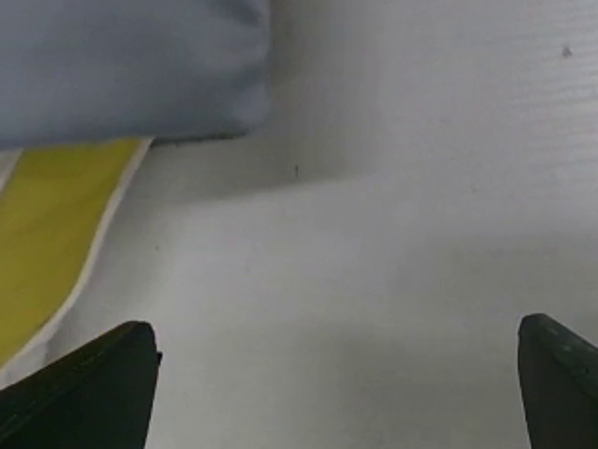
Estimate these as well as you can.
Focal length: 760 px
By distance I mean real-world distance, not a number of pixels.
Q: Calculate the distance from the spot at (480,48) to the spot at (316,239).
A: 7.4 cm or so.
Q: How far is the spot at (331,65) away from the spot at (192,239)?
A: They're about 7.4 cm apart.
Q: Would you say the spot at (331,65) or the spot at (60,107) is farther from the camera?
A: The spot at (331,65) is the farther one.
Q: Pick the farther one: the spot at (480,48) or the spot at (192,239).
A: That's the spot at (192,239).
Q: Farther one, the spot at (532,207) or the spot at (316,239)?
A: Farther: the spot at (316,239)
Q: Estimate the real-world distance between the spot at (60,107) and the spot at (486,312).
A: 12.2 cm or so.
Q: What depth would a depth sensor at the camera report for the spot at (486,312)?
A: 20.8 cm or so.
